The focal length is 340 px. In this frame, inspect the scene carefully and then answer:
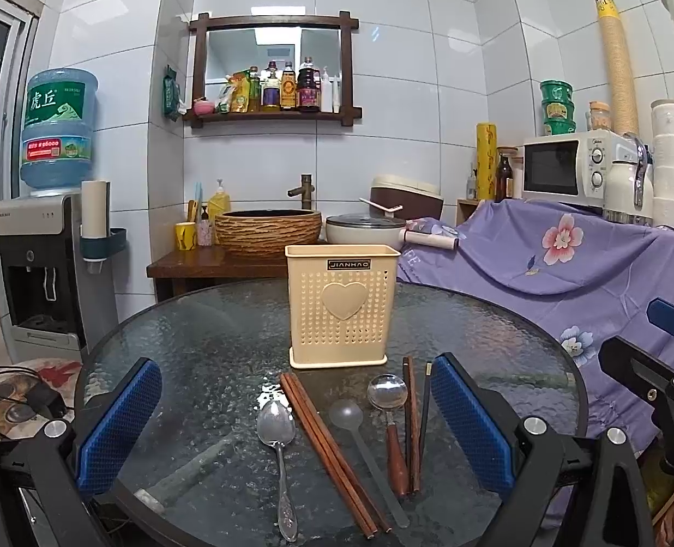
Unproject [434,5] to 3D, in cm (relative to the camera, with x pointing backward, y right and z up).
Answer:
(-129.2, 56.9, 139.1)

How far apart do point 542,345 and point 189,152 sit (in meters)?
1.46

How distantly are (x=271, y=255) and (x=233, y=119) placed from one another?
689 millimetres

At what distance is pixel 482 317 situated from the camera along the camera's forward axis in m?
0.63

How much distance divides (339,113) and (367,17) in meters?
0.58

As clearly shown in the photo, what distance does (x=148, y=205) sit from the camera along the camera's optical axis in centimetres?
97.4

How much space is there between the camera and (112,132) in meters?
0.88

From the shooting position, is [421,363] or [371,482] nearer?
[371,482]

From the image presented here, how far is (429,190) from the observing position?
1.32m

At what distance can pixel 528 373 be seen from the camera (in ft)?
1.37

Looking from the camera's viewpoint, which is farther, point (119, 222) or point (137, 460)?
point (119, 222)

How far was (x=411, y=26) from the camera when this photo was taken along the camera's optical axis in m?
1.31

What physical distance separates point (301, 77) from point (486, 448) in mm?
1450

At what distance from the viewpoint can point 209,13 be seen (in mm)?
1155

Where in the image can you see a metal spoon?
(278, 445)

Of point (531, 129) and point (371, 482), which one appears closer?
point (371, 482)

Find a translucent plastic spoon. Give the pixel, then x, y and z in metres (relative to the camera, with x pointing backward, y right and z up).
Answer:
(355, 431), at (-0.312, 0.022, -0.159)

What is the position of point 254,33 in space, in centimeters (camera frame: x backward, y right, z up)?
(-122.2, -34.7, 111.2)

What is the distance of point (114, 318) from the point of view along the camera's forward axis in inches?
39.86

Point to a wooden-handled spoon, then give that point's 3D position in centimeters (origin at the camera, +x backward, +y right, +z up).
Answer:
(389, 433), at (-30.5, 5.5, -16.0)

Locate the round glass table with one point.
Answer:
[200, 363]
